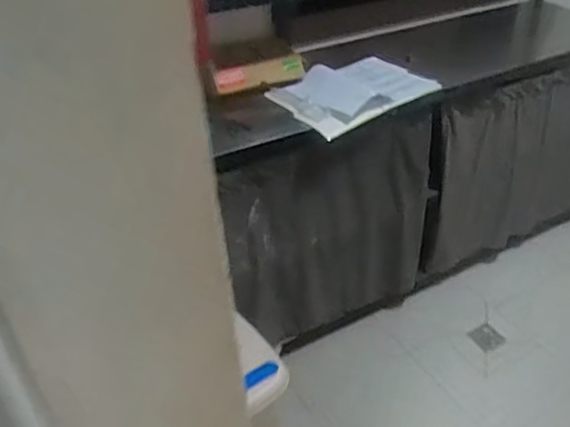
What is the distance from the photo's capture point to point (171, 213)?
448 millimetres

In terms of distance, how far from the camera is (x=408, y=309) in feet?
6.50

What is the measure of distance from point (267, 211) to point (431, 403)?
0.78 m

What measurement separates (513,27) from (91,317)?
7.558 ft

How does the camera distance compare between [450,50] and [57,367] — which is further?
[450,50]

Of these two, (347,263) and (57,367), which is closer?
(57,367)

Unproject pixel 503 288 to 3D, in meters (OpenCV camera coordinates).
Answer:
(0.784, 0.269, 2.044)

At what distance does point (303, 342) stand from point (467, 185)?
742mm

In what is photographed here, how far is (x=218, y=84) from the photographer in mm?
1495

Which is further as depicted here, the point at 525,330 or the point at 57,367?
the point at 525,330

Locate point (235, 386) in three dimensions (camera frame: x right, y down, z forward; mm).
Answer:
(-50, 175, 593)

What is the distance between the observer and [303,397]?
1.70 meters

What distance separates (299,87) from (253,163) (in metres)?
0.26

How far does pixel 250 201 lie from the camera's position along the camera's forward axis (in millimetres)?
1481

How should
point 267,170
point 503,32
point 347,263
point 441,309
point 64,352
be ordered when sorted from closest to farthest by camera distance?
1. point 64,352
2. point 267,170
3. point 347,263
4. point 441,309
5. point 503,32

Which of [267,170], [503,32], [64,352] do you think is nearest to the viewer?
[64,352]

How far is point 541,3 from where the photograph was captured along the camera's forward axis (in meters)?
2.22

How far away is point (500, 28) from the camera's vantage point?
2.27 meters

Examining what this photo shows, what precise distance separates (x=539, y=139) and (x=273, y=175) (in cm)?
101.9

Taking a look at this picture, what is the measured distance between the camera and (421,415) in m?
1.70

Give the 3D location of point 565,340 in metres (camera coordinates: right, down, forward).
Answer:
(0.953, 0.434, 1.917)

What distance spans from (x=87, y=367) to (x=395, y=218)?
1430 mm

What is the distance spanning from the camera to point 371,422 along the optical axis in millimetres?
1684
